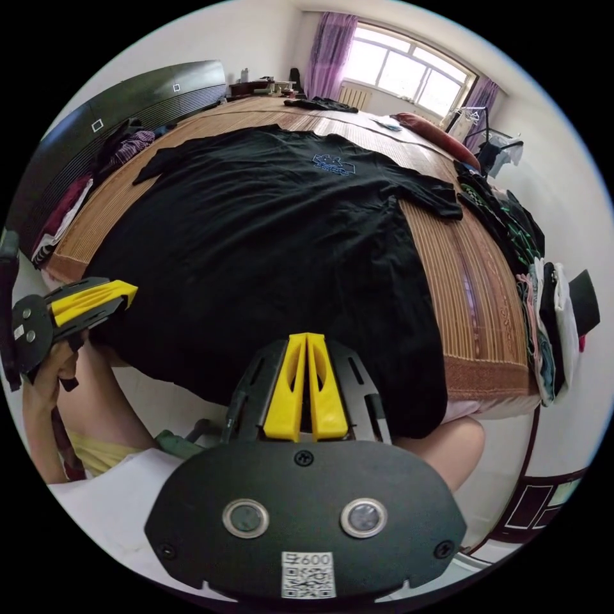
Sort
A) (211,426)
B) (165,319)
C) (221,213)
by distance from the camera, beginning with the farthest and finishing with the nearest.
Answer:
(211,426), (221,213), (165,319)

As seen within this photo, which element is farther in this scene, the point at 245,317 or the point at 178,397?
the point at 178,397

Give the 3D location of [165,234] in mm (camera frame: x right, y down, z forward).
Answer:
(-268, -151, 261)

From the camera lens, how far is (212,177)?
12.77 inches

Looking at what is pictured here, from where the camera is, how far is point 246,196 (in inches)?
12.13

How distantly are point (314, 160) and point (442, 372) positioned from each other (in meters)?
0.573

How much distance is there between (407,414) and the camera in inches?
8.77

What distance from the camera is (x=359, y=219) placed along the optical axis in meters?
0.323

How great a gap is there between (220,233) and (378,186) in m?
0.401

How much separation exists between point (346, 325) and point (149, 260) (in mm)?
352

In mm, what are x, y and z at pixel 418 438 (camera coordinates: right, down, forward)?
(182, 202, 222)

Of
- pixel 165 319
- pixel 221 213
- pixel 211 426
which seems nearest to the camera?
pixel 165 319

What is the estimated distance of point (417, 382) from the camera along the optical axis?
8.93 inches

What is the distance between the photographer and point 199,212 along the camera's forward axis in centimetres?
28.4

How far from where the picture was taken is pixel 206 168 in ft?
1.112

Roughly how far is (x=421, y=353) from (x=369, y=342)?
0.084 m

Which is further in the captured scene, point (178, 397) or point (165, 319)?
point (178, 397)

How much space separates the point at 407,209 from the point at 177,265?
0.518 meters

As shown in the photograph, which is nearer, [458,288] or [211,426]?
[458,288]

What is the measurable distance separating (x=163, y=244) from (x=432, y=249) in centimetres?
54.4

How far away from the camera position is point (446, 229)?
1.227 feet

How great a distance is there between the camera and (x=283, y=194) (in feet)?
1.057

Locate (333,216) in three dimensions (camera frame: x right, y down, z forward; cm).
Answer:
(5.0, -18.9, 31.9)
